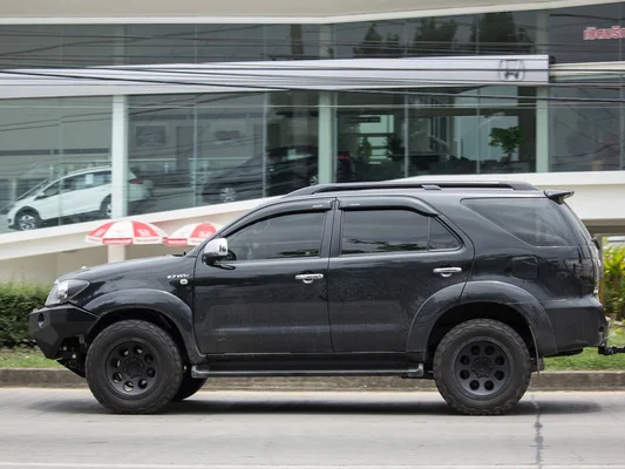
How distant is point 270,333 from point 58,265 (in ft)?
79.5

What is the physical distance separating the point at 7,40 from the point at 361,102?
10.4 m

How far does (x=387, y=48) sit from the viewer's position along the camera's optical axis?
92.3 ft

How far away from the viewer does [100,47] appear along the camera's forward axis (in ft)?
95.1

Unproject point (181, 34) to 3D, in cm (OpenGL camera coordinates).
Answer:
(-371, 564, -2895)

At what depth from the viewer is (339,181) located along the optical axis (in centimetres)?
2810

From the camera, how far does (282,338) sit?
9.18 m

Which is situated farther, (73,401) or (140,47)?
(140,47)

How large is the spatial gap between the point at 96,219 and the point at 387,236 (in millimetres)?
20408

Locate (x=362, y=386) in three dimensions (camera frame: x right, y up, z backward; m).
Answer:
(0.56, -1.69, -11.41)

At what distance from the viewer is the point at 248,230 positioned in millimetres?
9484

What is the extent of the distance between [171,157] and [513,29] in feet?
32.6

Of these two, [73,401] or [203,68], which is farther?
[203,68]

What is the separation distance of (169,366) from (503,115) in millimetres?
19606

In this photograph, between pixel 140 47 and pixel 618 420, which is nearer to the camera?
pixel 618 420

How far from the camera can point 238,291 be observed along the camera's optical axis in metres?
9.25

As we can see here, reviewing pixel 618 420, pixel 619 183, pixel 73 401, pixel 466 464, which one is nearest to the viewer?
pixel 466 464

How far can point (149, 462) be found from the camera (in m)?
7.17

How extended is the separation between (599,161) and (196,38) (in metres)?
11.6

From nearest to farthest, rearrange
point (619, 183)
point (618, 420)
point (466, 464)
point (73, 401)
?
1. point (466, 464)
2. point (618, 420)
3. point (73, 401)
4. point (619, 183)

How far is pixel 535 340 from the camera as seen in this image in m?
8.93

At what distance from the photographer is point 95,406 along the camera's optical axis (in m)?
10.3

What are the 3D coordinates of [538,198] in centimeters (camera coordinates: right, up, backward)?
(206, 32, -928)
